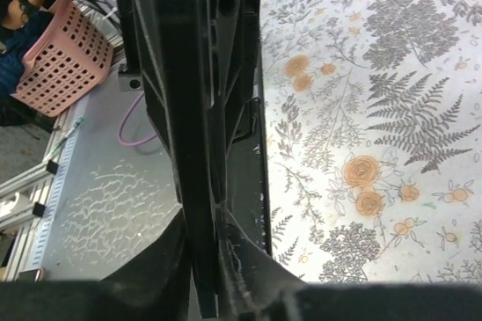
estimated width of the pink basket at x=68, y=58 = 16.6 centimetres
